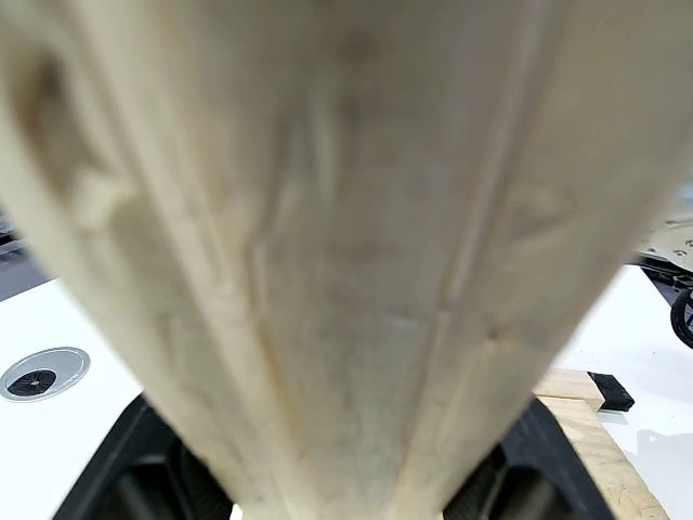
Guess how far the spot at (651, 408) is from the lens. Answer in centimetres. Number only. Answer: 28.4
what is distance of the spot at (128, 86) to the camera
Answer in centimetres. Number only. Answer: 5.1
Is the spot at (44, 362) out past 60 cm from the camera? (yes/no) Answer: no
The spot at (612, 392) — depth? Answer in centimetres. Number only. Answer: 28.3
